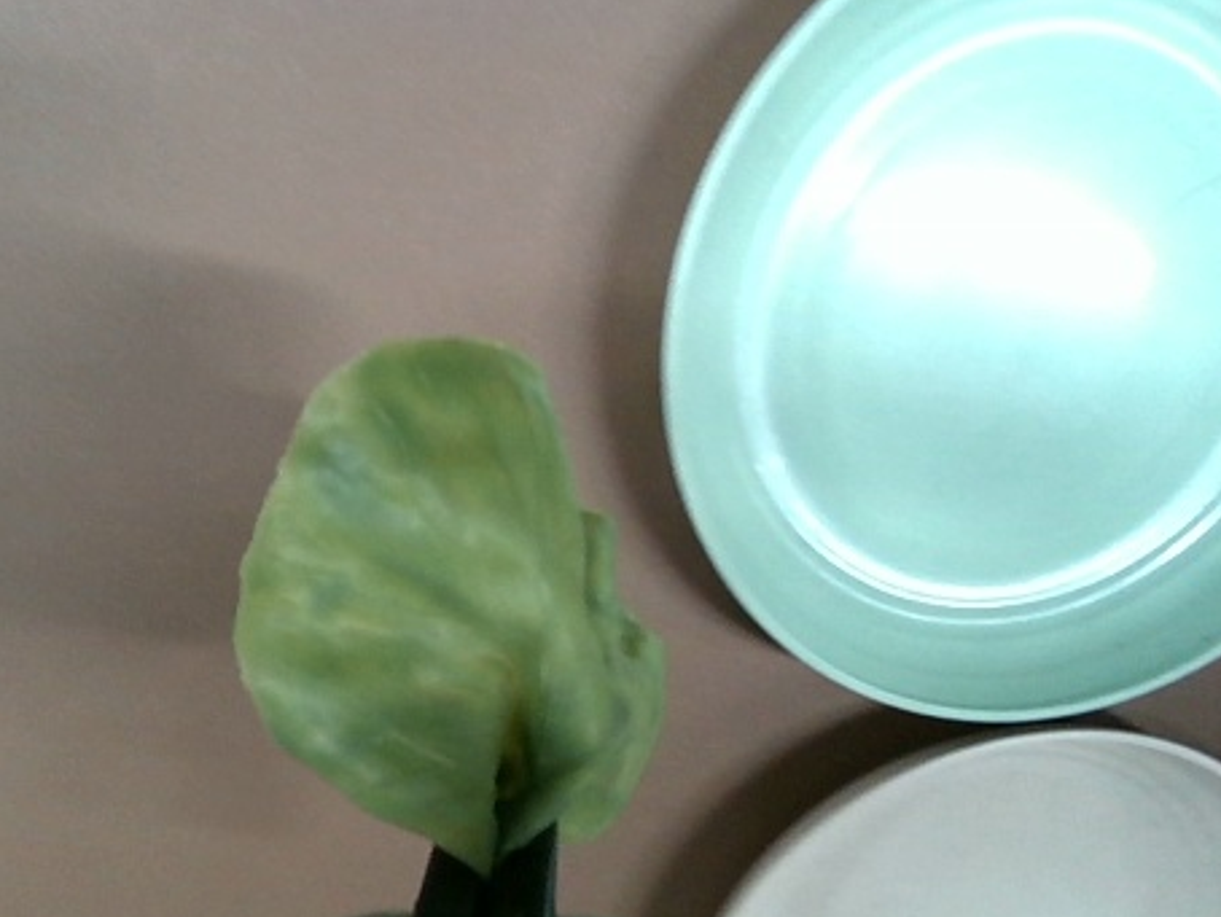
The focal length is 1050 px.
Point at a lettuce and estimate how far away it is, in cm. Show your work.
Pixel: (442, 595)
Endpoints: (326, 383), (532, 836)
Size in pixels = √((532 − 326)² + (836 − 383)²) = 498 px
Real size ≈ 6.4 cm
Distance from the camera = focal length × real size ÷ size in pixels = 1050 × 6.4 ÷ 498 = 13.5 cm
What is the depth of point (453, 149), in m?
0.234
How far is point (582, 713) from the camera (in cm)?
13.1
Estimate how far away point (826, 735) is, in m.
0.297
